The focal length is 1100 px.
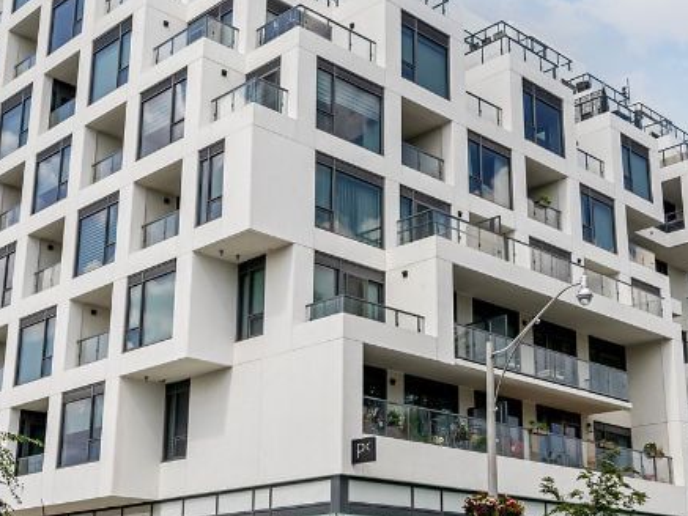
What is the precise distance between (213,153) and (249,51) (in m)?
5.11

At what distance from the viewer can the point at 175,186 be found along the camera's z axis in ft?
121

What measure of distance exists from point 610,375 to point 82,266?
1862cm

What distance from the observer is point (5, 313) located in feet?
136

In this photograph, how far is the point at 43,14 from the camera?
150 ft

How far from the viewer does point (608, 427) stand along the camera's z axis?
1624 inches

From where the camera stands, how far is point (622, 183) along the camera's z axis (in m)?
46.2

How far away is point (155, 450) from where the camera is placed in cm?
3482

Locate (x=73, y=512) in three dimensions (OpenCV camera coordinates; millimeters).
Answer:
(-8929, 8399, 36995)

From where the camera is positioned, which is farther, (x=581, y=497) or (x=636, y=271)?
(x=636, y=271)

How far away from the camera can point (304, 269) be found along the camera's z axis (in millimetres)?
32393

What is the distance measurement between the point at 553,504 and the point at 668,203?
23676mm

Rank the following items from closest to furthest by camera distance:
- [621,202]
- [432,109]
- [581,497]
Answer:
[581,497], [432,109], [621,202]

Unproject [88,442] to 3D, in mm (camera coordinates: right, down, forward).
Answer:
(-8057, 5852, 35410)

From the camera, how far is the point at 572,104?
1745 inches

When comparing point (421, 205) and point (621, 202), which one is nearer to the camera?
point (421, 205)

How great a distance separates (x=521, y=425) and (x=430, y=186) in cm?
852

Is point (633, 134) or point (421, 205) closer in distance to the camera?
point (421, 205)

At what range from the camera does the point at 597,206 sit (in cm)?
4388

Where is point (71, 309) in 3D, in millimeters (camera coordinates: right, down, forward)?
(-9220, 1727, 37937)

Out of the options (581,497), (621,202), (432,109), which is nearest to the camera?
(581,497)

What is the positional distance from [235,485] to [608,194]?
2096cm

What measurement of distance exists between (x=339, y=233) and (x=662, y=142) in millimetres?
25107
